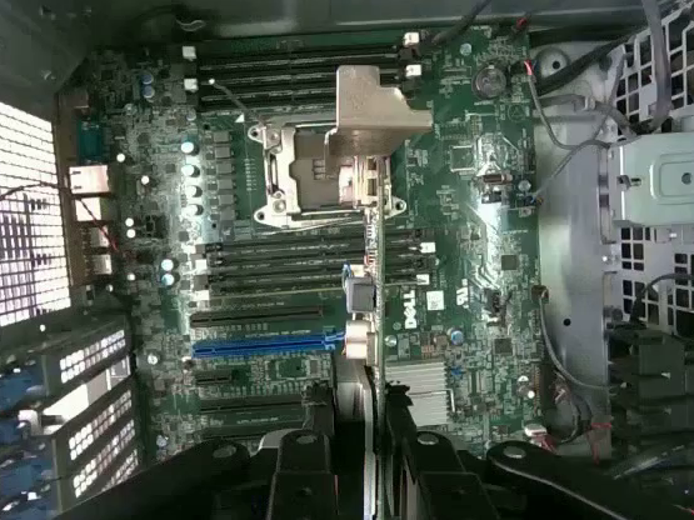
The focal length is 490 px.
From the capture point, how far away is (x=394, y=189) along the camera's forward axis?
0.334 m

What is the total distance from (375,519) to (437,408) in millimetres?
222

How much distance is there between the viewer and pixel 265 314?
33.1 cm

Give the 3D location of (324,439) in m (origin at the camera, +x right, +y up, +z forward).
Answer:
(-0.005, -0.040, 0.109)

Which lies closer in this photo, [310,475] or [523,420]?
[310,475]

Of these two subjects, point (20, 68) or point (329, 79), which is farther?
point (329, 79)

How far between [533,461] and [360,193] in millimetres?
83

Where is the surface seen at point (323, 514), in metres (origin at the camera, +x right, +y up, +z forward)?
(-0.004, -0.040, 0.077)

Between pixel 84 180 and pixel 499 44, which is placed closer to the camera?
pixel 84 180

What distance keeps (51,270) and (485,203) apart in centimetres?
27.3

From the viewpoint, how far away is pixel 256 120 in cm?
32.5

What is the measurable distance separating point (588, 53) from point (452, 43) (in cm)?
10.2

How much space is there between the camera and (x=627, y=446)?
0.964 feet

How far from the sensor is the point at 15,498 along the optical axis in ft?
0.718

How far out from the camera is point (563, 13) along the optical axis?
1.075 ft

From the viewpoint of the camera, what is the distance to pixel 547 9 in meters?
0.321

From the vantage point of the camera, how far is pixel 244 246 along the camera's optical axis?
1.079 feet

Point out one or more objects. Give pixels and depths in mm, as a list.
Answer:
- gpu (359, 331): 154 mm
- CPU socket (308, 174): 327 mm
